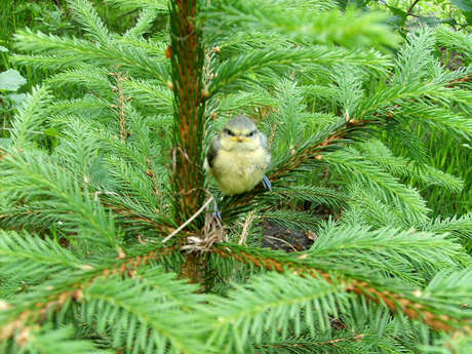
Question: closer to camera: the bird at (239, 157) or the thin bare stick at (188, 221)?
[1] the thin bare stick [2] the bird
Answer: [1] the thin bare stick

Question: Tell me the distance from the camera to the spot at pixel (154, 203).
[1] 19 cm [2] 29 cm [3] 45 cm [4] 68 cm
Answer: [3] 45 cm

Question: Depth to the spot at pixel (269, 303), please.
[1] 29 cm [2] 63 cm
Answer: [1] 29 cm

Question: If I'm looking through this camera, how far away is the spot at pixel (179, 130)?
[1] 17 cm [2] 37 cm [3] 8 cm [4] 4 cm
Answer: [2] 37 cm

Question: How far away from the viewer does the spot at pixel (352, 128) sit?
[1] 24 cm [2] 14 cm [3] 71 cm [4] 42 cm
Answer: [4] 42 cm

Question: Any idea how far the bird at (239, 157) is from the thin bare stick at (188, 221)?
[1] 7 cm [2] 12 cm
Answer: [2] 12 cm

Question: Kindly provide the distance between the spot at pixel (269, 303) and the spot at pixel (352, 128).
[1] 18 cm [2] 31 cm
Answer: [1] 18 cm

